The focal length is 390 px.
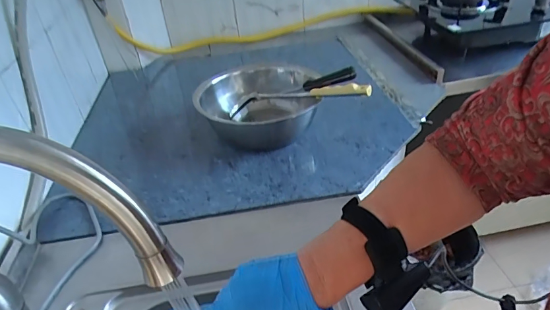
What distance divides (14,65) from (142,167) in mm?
292

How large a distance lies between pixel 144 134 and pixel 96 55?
0.34 metres

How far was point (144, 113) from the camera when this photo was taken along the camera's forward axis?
1.02m

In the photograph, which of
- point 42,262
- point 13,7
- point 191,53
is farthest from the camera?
point 191,53

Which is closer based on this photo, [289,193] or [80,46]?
[289,193]

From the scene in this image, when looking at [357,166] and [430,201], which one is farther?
[357,166]

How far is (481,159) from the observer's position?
1.141 ft

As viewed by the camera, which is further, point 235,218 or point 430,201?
point 235,218

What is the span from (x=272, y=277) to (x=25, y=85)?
65.1 cm

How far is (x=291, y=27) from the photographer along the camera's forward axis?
153.9cm

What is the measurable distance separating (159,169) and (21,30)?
35.8cm

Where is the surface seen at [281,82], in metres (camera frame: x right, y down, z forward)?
(0.019, -0.193, 1.035)

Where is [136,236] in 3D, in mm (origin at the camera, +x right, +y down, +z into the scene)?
(-88, 52, 246)

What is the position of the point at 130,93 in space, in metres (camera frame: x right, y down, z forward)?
(-0.412, -0.174, 1.105)

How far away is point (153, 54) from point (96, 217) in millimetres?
756

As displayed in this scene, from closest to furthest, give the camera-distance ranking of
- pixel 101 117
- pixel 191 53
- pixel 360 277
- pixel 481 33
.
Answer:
pixel 360 277
pixel 101 117
pixel 481 33
pixel 191 53

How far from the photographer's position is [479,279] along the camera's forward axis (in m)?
1.35

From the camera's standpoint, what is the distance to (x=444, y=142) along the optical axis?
370 millimetres

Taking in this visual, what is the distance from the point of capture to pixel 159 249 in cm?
25.6

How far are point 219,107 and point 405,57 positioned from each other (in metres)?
0.65

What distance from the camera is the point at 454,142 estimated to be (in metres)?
0.36

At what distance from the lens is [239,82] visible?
38.93 inches

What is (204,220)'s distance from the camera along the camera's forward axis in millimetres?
666
